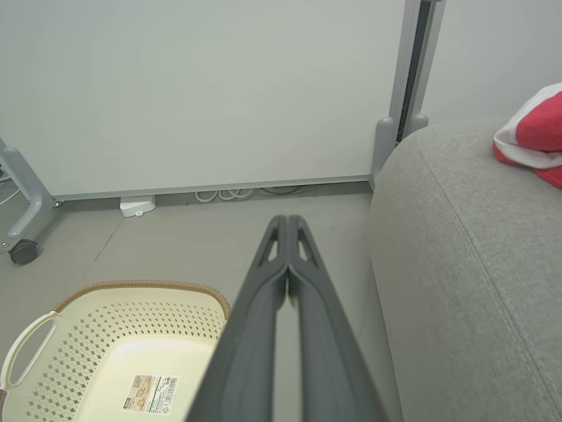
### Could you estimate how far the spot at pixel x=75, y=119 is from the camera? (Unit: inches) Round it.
26 in.

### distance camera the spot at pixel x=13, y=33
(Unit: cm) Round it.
54 cm.

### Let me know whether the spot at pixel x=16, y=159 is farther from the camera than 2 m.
Nope.

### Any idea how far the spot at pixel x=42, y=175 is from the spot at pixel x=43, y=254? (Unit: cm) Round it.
21 cm.

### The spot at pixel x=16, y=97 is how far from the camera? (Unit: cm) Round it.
63 cm.

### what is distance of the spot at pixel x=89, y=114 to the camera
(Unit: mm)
656 mm.

